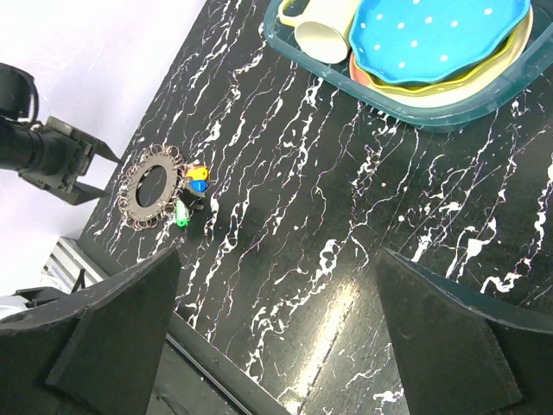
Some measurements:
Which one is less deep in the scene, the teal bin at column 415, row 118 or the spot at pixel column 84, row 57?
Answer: The teal bin at column 415, row 118.
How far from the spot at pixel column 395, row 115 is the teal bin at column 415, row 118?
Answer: ~2.1 cm.
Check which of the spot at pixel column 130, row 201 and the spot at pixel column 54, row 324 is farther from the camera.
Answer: The spot at pixel column 130, row 201.
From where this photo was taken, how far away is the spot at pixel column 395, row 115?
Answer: ~34.2 cm.
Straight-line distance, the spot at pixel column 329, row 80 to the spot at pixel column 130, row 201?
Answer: ~45.9 cm.
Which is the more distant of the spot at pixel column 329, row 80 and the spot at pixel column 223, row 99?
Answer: The spot at pixel column 223, row 99.
